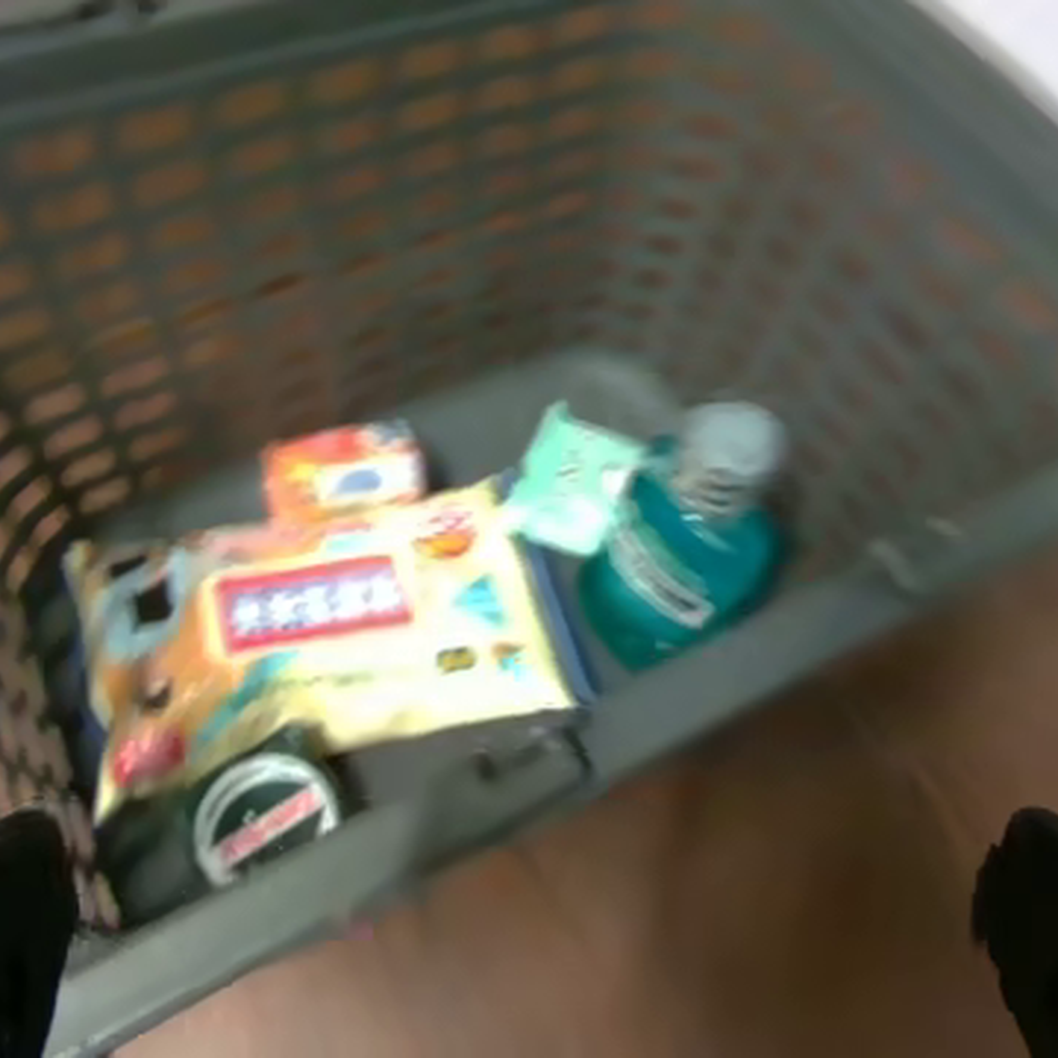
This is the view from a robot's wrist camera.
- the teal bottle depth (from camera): 36.5 centimetres
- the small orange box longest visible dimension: 7.6 centimetres
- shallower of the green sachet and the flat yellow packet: the flat yellow packet
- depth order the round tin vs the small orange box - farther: the small orange box
